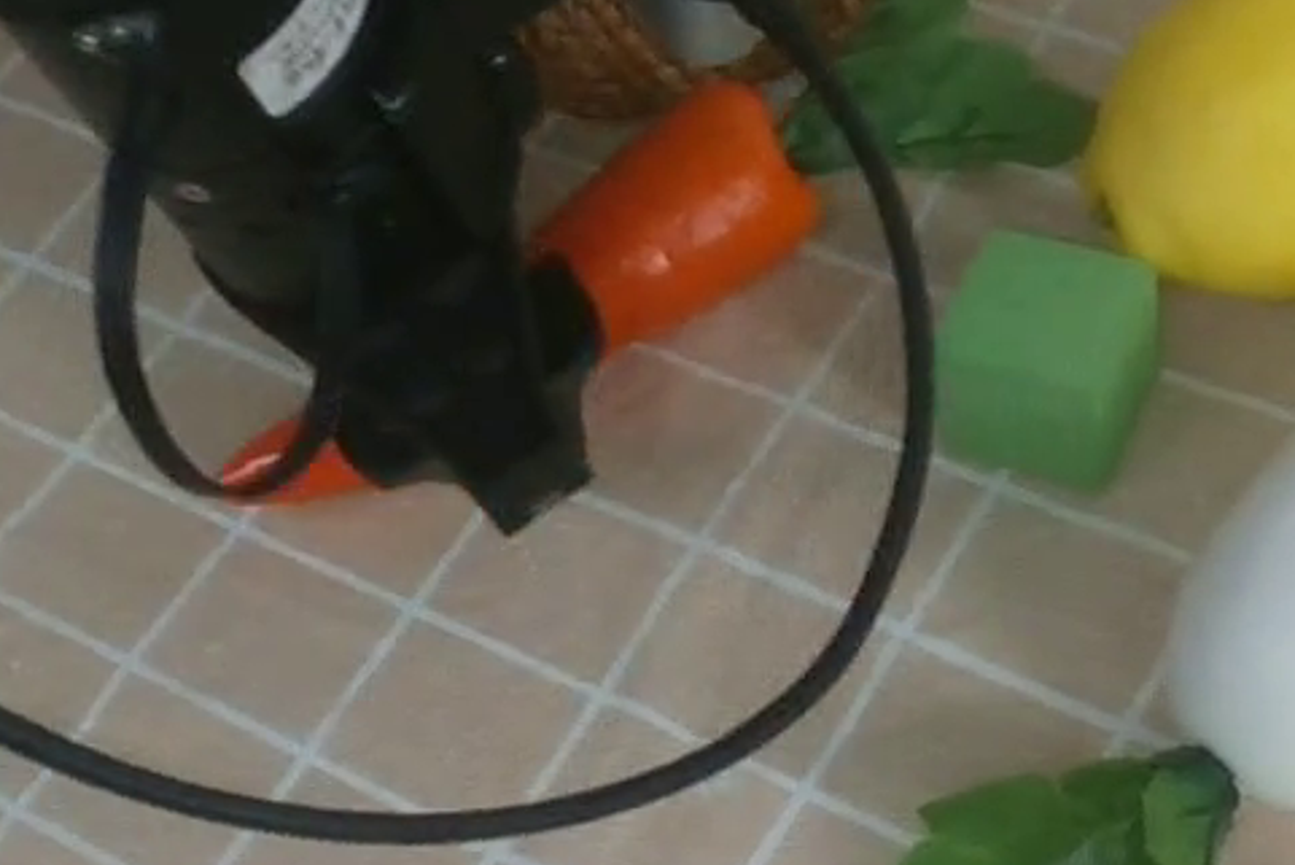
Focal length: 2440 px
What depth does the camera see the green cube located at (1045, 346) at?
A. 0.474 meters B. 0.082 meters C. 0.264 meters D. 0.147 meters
A

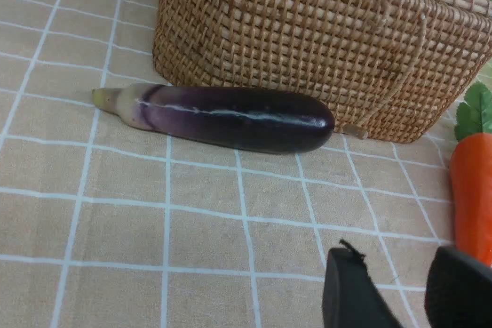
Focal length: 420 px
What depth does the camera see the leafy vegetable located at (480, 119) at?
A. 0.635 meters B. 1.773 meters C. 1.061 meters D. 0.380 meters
D

